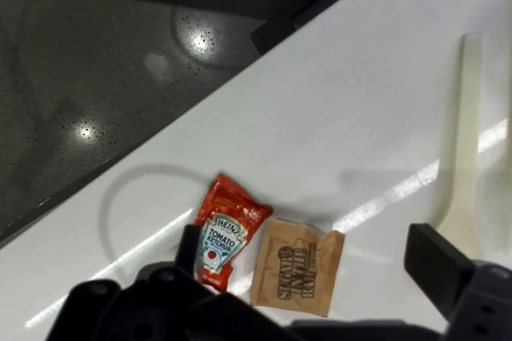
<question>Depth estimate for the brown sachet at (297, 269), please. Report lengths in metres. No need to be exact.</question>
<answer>Roughly 0.24 metres</answer>
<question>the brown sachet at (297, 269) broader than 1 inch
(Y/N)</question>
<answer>Y</answer>
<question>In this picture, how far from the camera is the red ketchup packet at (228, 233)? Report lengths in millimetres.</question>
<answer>Roughly 234 millimetres</answer>
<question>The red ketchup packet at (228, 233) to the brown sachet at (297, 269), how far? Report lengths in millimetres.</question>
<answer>Roughly 49 millimetres</answer>
